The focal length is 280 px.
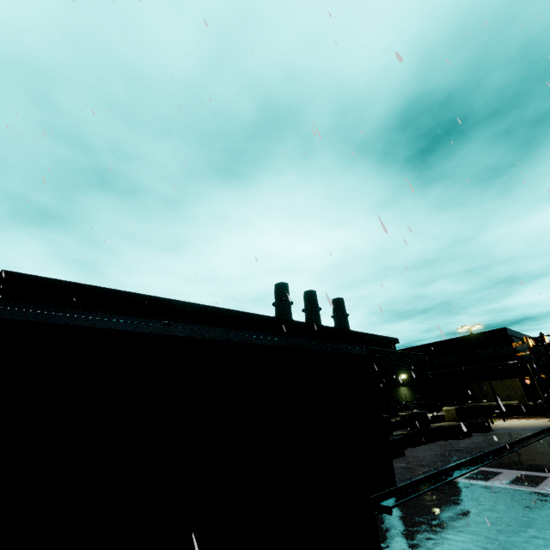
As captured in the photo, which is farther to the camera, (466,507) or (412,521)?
(466,507)

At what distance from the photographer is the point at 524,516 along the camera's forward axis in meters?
6.88

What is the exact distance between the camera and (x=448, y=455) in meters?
13.5

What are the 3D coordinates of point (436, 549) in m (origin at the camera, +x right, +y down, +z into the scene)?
(3.29, 5.61, 5.62)

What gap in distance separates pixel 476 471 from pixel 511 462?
255 cm

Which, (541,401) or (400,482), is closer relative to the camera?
(400,482)

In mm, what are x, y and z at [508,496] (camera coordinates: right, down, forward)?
(7026, 6664, 8281)

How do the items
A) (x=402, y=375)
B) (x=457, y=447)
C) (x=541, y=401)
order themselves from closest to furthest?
1. (x=457, y=447)
2. (x=402, y=375)
3. (x=541, y=401)

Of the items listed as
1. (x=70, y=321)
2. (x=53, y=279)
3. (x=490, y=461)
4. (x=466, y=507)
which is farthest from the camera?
(x=53, y=279)

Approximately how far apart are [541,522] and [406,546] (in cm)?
356

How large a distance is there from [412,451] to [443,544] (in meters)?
10.8

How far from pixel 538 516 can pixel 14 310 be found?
37.9 ft

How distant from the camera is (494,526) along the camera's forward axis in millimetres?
6441

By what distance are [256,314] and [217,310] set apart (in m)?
3.94

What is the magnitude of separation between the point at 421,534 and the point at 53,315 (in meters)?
8.62

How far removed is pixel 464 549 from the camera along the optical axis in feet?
18.2

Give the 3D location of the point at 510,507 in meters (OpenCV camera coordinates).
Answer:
(6.37, 6.30, 7.46)

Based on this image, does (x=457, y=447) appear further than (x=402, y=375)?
No

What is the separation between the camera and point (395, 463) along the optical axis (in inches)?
487

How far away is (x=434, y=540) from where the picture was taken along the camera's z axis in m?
6.00

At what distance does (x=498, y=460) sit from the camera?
12938 mm

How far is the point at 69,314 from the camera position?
3.39 meters

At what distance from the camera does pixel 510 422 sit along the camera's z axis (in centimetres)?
2697
